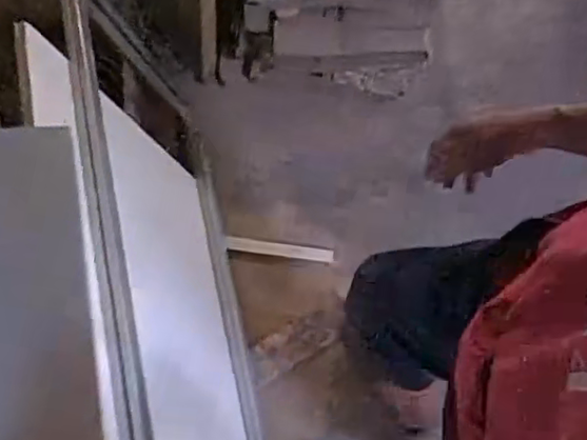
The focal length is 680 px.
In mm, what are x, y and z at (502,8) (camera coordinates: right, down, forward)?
(459, -464, 1518)

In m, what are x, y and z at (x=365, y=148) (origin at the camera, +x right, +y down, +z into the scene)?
(0.168, -0.166, 1.598)

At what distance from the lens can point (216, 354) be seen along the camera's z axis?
1448 millimetres

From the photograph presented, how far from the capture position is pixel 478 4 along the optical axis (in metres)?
1.500

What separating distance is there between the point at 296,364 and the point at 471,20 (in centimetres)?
85.1

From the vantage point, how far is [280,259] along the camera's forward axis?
4.933 feet

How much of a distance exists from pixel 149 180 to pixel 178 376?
0.414 meters

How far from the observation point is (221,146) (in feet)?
4.924

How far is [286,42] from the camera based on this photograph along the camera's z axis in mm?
1497

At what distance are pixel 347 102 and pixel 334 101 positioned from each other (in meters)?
0.032

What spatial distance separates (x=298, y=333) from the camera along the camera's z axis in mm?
1463

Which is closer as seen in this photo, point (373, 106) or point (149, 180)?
point (149, 180)

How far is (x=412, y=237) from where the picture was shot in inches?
62.12

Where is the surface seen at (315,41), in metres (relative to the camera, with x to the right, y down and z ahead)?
(0.048, -0.387, 1.485)

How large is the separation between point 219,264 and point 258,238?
10.5 centimetres

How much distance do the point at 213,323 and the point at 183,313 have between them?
70 mm

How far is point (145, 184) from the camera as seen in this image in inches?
55.55

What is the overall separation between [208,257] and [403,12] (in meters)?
0.676

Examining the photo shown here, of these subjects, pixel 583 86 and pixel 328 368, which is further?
pixel 583 86

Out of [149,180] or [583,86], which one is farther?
[583,86]

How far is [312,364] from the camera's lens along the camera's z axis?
4.763 ft
